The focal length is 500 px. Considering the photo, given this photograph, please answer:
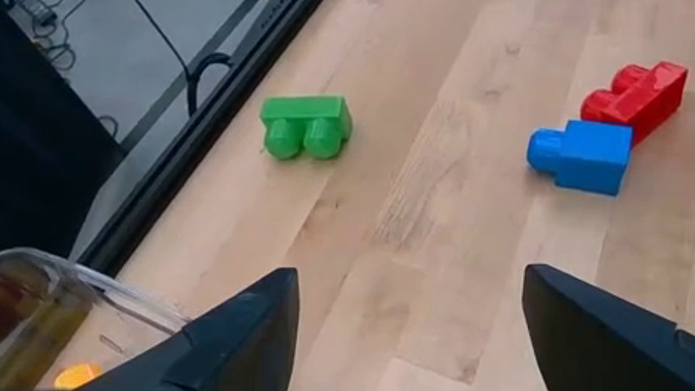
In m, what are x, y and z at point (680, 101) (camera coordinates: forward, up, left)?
(0.334, 0.065, -0.228)

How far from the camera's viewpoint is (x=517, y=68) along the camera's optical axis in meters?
0.400

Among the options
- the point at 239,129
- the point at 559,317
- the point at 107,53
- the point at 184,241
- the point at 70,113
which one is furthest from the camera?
the point at 107,53

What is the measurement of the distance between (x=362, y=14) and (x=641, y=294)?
34.7 cm

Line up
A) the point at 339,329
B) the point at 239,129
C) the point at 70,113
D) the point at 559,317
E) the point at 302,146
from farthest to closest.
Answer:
1. the point at 70,113
2. the point at 239,129
3. the point at 302,146
4. the point at 339,329
5. the point at 559,317

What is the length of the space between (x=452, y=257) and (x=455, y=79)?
16.4cm

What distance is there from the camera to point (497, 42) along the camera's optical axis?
16.62 inches

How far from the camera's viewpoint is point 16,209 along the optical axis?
1353mm

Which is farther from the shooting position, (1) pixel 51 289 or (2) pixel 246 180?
(2) pixel 246 180

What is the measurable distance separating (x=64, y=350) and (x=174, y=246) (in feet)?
0.319

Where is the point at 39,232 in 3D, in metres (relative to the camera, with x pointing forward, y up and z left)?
(1.418, -0.105, 0.859)

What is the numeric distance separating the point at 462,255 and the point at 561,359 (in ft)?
0.752

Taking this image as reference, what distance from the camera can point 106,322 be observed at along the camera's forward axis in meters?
0.343

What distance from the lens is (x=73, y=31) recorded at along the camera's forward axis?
2.432 metres

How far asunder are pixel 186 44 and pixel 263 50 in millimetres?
1868

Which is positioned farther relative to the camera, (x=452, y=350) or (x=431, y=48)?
(x=431, y=48)

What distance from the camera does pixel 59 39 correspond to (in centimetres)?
241.3

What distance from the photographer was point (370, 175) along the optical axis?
0.368 meters

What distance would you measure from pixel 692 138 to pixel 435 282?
0.200 m

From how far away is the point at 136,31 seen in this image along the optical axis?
2.307 m

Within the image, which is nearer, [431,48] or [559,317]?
[559,317]

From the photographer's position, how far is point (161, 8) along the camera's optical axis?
237.9 cm

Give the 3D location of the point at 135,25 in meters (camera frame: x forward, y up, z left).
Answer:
(2.338, 0.777, 0.967)
